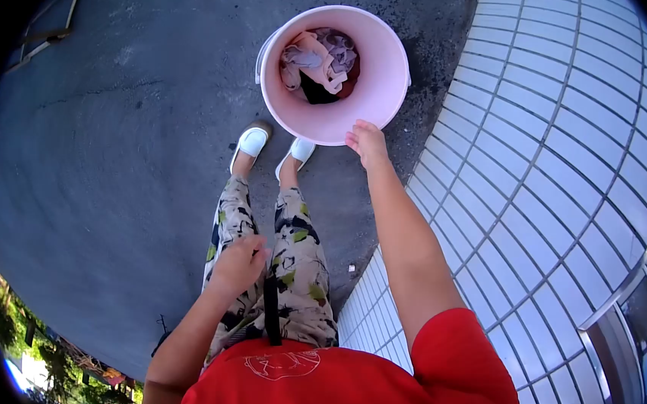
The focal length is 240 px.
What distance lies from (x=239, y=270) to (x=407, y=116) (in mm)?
869

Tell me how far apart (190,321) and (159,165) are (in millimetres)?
850

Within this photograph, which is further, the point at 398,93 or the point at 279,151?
the point at 279,151

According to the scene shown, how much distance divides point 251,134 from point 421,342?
2.632 ft

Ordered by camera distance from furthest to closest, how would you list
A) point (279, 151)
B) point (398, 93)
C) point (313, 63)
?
point (279, 151)
point (313, 63)
point (398, 93)

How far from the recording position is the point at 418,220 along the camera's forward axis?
33.2 cm

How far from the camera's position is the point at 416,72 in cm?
76.9

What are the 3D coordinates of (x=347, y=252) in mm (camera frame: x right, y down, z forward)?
(137, 287, 1322)

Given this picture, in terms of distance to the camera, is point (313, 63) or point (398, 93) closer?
point (398, 93)

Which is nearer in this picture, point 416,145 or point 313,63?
point 313,63

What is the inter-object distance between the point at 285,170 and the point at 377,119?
1.283 feet

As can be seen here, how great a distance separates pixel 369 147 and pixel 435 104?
0.639 m

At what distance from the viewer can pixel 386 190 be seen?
1.271 feet

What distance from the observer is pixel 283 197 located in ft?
2.536

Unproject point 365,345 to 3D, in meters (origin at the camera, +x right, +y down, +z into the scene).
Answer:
(0.270, 0.955, 1.347)

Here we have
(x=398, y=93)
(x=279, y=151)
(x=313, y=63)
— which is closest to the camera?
(x=398, y=93)

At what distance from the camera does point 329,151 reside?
3.120ft

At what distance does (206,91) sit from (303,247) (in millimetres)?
658

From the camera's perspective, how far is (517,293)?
1.530 feet

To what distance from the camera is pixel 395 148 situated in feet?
3.191

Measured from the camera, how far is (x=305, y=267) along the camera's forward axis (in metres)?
0.578

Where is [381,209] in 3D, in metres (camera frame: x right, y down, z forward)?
(0.094, 0.012, 0.377)

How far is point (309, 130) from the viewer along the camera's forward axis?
1.855ft
